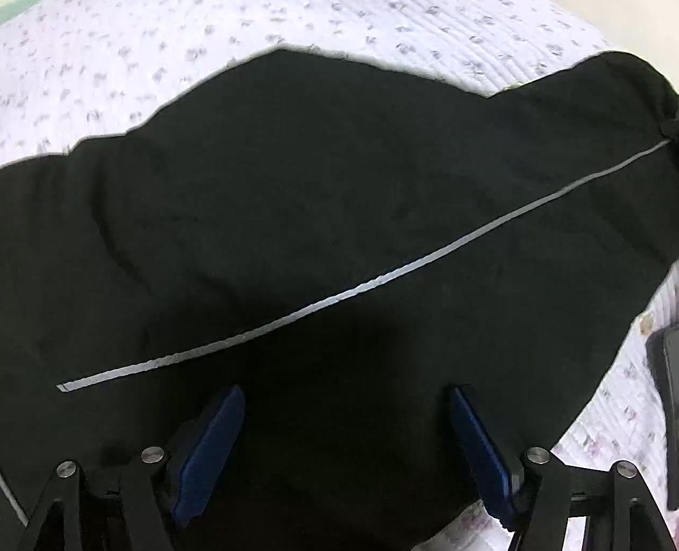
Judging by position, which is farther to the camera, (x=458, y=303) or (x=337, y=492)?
(x=458, y=303)

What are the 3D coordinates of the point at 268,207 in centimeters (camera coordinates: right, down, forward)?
(-3.0, -2.9, 13.6)

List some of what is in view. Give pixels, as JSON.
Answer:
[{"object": "bed", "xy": [357, 4]}]

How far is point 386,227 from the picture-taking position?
0.14 meters

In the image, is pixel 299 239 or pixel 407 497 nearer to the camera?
pixel 407 497

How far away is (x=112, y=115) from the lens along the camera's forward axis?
0.551 ft

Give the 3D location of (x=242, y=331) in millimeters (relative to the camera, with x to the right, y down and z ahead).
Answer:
(-36, 21, 119)

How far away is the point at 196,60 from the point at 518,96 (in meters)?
0.24

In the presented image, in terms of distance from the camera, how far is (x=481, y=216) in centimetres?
14.2

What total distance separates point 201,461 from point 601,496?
0.11m

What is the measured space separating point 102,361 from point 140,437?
3.5 centimetres

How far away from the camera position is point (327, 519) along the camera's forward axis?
0.306 feet

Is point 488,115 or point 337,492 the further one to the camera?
point 488,115

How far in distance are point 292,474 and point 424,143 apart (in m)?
0.16

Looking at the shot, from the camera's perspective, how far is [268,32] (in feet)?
0.76

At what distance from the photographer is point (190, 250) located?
0.13 metres

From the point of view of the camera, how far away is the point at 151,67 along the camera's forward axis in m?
0.20

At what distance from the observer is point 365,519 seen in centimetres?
9.4
